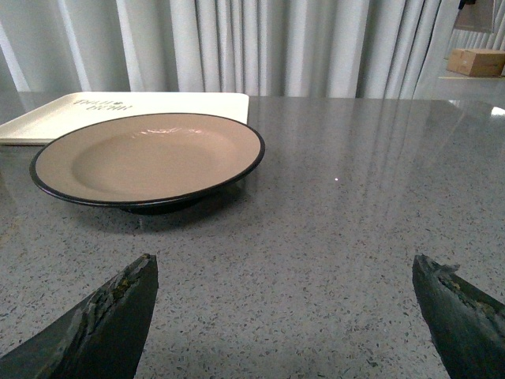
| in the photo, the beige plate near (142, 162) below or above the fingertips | above |
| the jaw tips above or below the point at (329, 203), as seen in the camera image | below |
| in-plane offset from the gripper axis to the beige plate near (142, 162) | 5.3in left; 3.1in down |
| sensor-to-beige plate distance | 14.0in |
